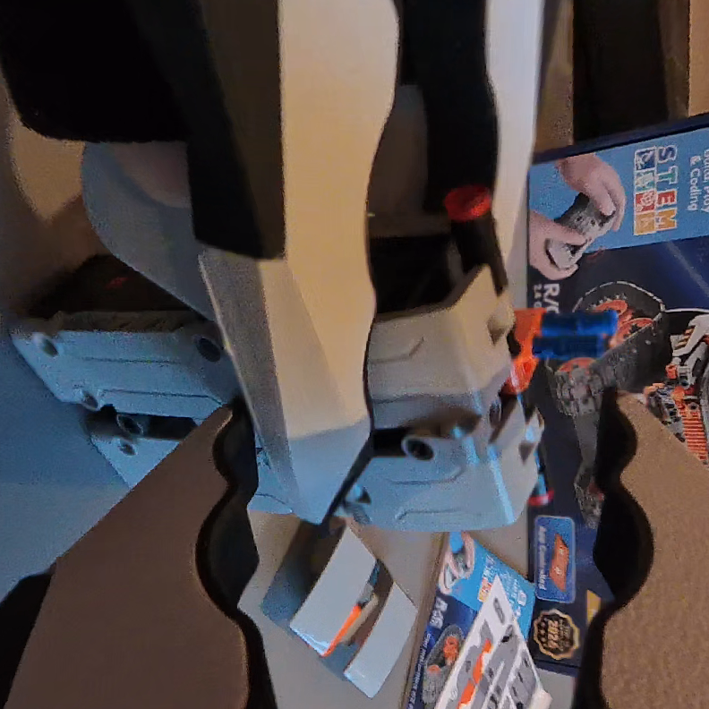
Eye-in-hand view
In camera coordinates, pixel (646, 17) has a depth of 52.8 centimetres.
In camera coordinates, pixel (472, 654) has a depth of 35.8 centimetres.
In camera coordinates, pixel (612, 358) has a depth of 41.1 centimetres.
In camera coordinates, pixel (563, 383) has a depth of 42.9 centimetres.
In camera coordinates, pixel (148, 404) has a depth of 17.1 centimetres.
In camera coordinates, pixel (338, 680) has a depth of 27.3 centimetres.
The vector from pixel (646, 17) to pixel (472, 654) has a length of 45.1 centimetres.
